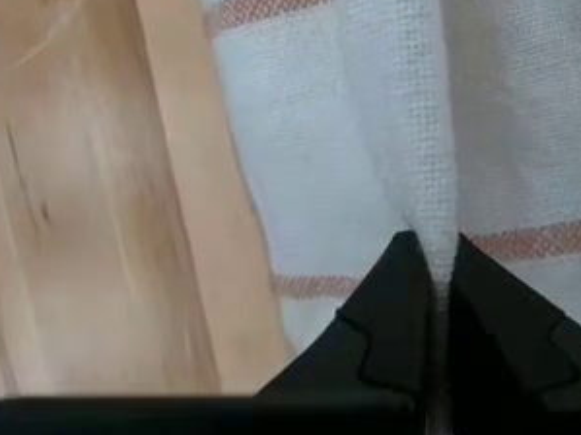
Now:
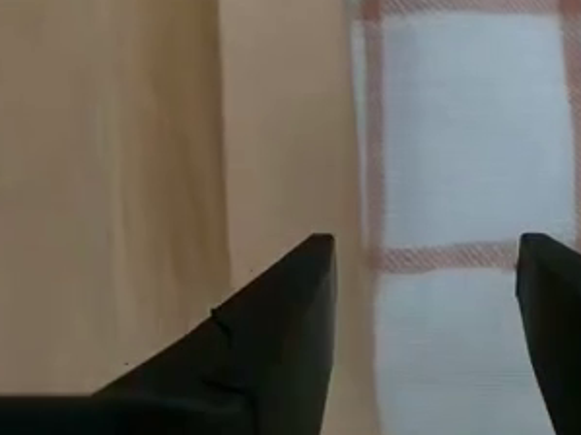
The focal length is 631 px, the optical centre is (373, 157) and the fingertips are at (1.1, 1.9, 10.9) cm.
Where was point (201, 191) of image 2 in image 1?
[164, 212]
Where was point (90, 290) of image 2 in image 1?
[115, 296]
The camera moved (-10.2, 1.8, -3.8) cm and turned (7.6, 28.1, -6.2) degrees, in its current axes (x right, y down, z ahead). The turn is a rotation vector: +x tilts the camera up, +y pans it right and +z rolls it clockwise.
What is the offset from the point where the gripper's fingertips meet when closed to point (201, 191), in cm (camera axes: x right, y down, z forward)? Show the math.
Match in image 1: (164, 212)
Lens distortion: small
With the camera's turn undone = (164, 212) rotated by (-7.6, -28.1, 6.2) degrees = (-316, 284)
Disparity in x = -316 − 201 = -517 px
Pixels from centre = -316 − 373 = -689 px
Depth = (focal length × move right − pixels from centre × move ahead) ÷ disparity = (631 × (-10.2) − (-689) × (-3.8)) ÷ (-517) = (-6436.2 − 2618.2) ÷ (-517) = -9054.4 ÷ (-517) = 17.5 cm
Right of the camera = (x − centre x) × depth ÷ focal length = (201 − 373) × 17.5 ÷ 631 = -4.8 cm
Down from the camera = (y − centre y) × depth ÷ focal length = (191 − 157) × 17.5 ÷ 631 = 0.9 cm
From the fingertips = (right, down, depth) − fingertips = (-4.8, 0.9, 17.5) − (1.1, 1.9, 10.9) = (-5.9, -1.0, 6.6) cm
Between the fingers? no
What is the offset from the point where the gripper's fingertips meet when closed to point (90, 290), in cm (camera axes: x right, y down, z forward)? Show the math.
Match in image 1: (115, 296)
Lens distortion: small
With the camera's turn undone = (115, 296) rotated by (-7.6, -28.1, 6.2) degrees = (-450, 411)
Disparity in x = -450 − 90 = -540 px
Pixels from centre = -450 − 373 = -823 px
Depth = (focal length × move right − pixels from centre × move ahead) ÷ disparity = (631 × (-10.2) − (-823) × (-3.8)) ÷ (-540) = (-6436.2 − 3127.4) ÷ (-540) = -9563.6 ÷ (-540) = 17.7 cm
Right of the camera = (x − centre x) × depth ÷ focal length = (90 − 373) × 17.7 ÷ 631 = -7.9 cm
Down from the camera = (y − centre y) × depth ÷ focal length = (290 − 157) × 17.7 ÷ 631 = 3.7 cm
From the fingertips = (right, down, depth) − fingertips = (-7.9, 3.7, 17.7) − (1.1, 1.9, 10.9) = (-9.0, 1.8, 6.8) cm
Between the fingers? no
